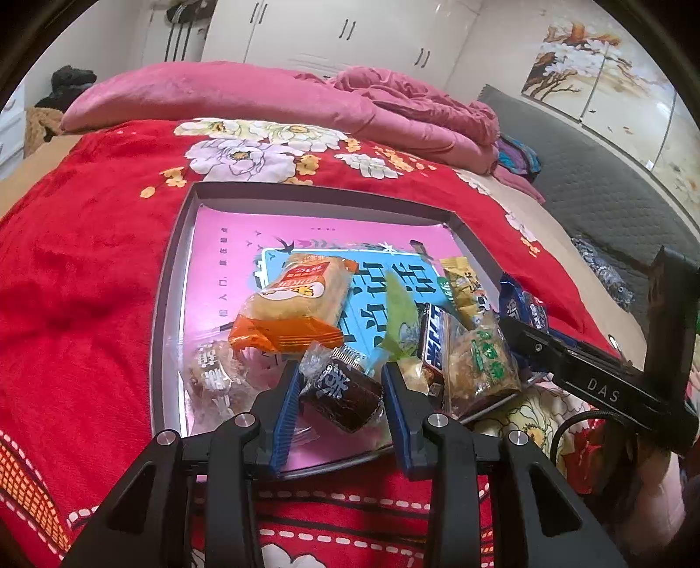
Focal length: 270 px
Let me know whether the point at (123,295) is farther from the camera than 6 cm.
yes
Next: the point at (505,430) or the point at (421,220), which is closer to the camera?
the point at (505,430)
Which would the camera see as farther away: the point at (275,254) or the point at (289,354)?
the point at (275,254)
Distance from camera to the point at (350,496): does it exceed 7 cm?
yes
Estimate the camera's range to the point at (467,486). Use cm.
approximately 4.9 cm
Report the point-to-point distance between the point at (421,220) and the point at (505,430). Use cm.
approximately 24.4 cm
